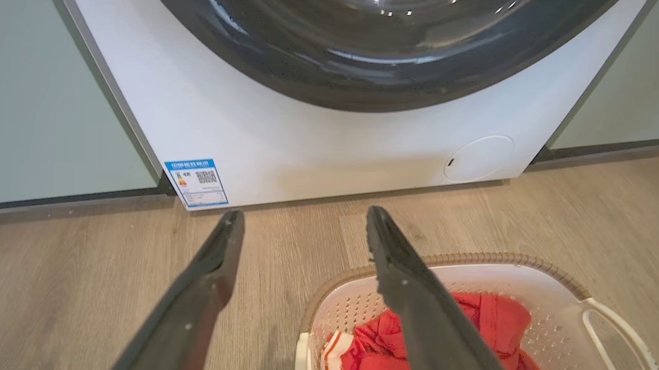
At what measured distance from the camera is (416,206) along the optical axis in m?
0.569

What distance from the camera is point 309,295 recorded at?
0.456m

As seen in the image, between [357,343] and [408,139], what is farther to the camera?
[408,139]

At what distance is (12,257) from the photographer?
1.570ft

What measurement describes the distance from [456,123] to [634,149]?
22.47 inches

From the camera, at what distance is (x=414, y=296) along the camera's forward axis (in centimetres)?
7.3

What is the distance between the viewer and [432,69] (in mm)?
324

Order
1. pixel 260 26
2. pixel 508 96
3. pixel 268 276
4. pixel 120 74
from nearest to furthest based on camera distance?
1. pixel 260 26
2. pixel 120 74
3. pixel 508 96
4. pixel 268 276

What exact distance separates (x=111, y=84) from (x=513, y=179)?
68.1 centimetres

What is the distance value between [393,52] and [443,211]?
0.341 meters

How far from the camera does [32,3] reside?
245 mm

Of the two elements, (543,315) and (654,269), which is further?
(654,269)

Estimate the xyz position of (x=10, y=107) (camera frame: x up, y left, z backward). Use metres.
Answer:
(0.088, 0.363, -0.318)

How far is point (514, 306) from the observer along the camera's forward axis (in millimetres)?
358

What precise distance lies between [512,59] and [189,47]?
0.331 m

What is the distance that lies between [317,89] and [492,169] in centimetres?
38.0

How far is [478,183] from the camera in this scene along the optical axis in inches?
23.96

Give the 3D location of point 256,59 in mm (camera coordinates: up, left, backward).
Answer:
(120, 70, -288)

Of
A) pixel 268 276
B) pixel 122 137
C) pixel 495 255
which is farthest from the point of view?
pixel 268 276

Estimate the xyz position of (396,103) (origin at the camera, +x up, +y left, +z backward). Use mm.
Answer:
(91, -74, -344)

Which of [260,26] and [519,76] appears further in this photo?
[519,76]

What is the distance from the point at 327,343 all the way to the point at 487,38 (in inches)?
14.55

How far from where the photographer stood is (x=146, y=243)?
19.89 inches
